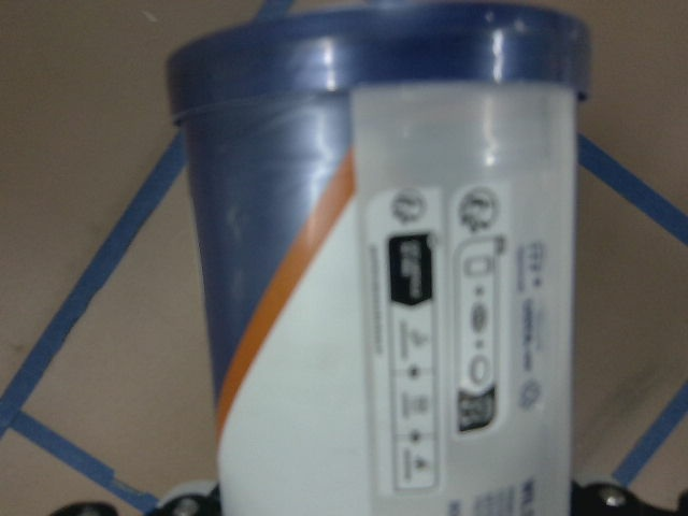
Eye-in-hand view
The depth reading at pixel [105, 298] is 22 cm.
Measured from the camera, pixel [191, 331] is 22 cm away.
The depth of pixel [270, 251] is 8 cm.
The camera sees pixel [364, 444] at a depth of 8 cm.
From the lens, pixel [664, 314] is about 22 cm away.
